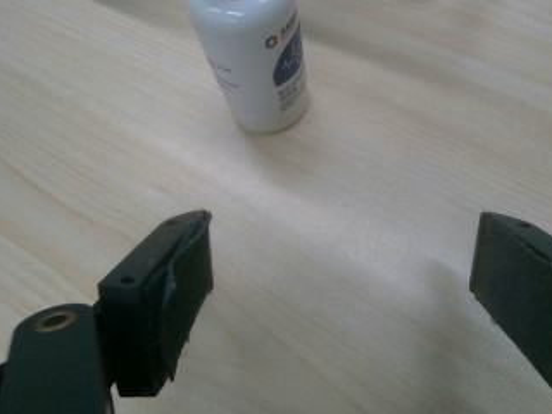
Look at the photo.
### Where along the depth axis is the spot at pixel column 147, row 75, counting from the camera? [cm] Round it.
I'd say 16 cm.

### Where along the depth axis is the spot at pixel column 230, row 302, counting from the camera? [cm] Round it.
I'd say 12 cm.

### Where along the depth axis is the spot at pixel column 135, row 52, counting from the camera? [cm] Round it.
I'd say 17 cm.

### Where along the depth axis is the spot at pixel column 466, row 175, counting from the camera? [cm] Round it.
I'd say 12 cm.

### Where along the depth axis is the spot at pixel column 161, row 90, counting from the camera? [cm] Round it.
I'd say 16 cm.

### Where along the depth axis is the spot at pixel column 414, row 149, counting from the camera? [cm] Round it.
I'd say 13 cm.

